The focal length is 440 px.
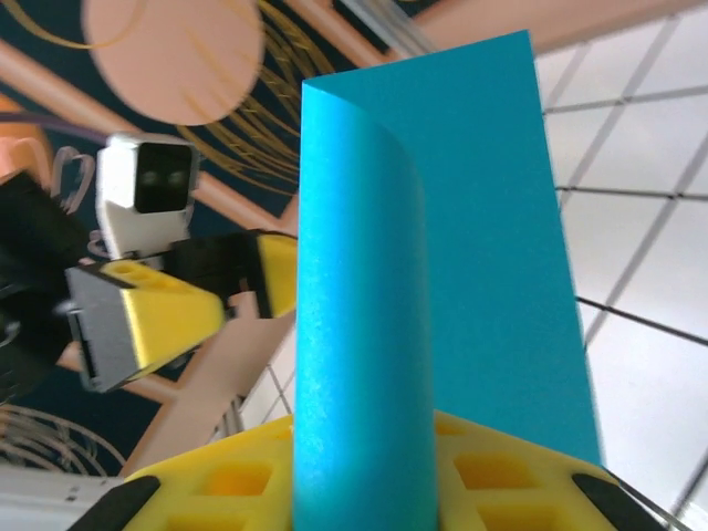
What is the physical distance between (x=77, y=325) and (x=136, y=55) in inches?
23.85

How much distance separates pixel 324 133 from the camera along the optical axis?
64mm

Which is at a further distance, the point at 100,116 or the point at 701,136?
the point at 100,116

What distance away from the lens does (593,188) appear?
1.288 feet

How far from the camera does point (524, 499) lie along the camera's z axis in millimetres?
57

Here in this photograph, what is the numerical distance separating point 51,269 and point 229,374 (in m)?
0.573

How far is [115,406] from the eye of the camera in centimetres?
75.6

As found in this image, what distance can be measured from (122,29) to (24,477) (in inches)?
23.76

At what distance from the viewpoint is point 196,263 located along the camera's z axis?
271mm

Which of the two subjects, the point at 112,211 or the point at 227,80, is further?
the point at 227,80

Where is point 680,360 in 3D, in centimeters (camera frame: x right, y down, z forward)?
(20.3, 5.6, 26.9)

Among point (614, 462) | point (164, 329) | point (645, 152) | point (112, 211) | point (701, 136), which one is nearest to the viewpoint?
point (164, 329)

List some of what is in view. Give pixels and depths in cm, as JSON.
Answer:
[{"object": "big pink circle", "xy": [172, 44], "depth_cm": 67.1}]

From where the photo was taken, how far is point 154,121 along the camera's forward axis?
2.247 feet

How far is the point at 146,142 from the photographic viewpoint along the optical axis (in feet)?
0.760

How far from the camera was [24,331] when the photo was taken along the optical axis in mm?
289

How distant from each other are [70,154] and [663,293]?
0.751m

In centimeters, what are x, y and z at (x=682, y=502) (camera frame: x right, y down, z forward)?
(17.8, 12.6, 23.5)
